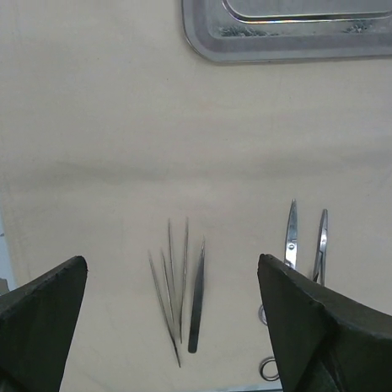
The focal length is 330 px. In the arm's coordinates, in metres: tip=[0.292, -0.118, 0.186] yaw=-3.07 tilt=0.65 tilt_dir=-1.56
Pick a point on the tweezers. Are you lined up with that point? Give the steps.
Tweezers: at (181, 291)
Spot straight below the gripper: (170, 197)
Offset right in the picture ≈ 0.011 m
Offset up in the picture ≈ -0.097 m
Picture right, in the arm's axes = (cos(yaw), sin(yaw)) = (cos(-3.07), sin(-3.07)) = (-0.997, -0.072)
Picture up, in the arm's axes = (-sin(yaw), cos(yaw)) = (0.072, -0.997)
Move = offset right × picture right + offset up × picture up = 0.011 × (-0.997, -0.072) + (-0.097) × (0.072, -0.997) = (-0.018, 0.096) m
Goal = tip + move = (0.292, -0.118) + (-0.018, 0.096) = (0.274, -0.022) m
Length of the move = √((-0.018)² + 0.096²) = 0.098 m
Lined up (within 0.02 m)? 0.098 ≥ 0.02, so no
